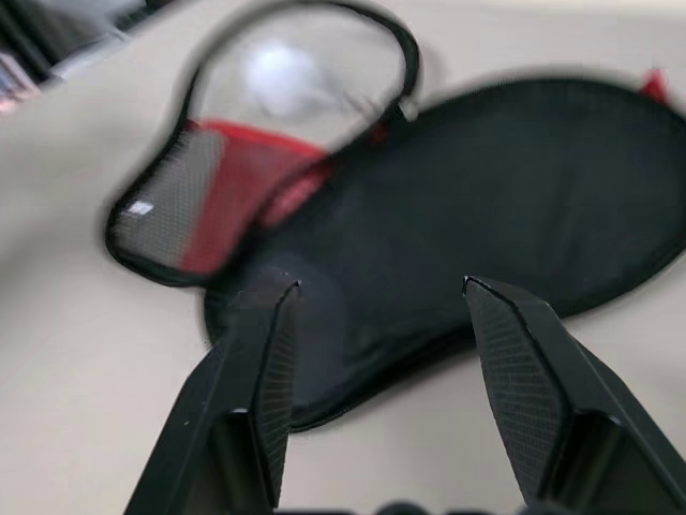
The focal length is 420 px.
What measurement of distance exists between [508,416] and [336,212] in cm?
18.7

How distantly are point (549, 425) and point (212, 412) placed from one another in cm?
5.1

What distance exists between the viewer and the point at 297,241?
9.71 inches

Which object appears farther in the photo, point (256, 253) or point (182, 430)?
point (256, 253)

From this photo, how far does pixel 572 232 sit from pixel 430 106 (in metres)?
0.136

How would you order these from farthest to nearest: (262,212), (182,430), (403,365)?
(262,212) > (403,365) > (182,430)

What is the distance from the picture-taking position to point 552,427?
0.064 metres

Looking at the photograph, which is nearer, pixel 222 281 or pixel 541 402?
pixel 541 402

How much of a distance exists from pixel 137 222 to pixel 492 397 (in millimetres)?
280

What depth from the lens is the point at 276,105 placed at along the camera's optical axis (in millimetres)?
351

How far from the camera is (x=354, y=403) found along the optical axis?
182 mm

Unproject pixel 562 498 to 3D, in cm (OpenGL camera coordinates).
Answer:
(3.6, -3.8, -6.7)

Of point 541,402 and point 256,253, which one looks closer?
point 541,402

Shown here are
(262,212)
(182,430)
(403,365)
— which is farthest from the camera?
(262,212)

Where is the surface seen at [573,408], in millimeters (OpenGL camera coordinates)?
(34, -21, -60)

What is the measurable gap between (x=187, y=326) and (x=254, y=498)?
18.4 cm

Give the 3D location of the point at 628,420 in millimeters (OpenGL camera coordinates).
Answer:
(41, -23, -59)

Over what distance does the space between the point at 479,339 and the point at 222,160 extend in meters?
0.266

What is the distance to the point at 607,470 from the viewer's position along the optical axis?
6.1 centimetres

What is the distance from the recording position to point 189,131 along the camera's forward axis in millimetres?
346

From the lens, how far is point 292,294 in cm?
9.0

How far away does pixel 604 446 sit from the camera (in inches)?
2.38

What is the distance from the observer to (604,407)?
6.0cm
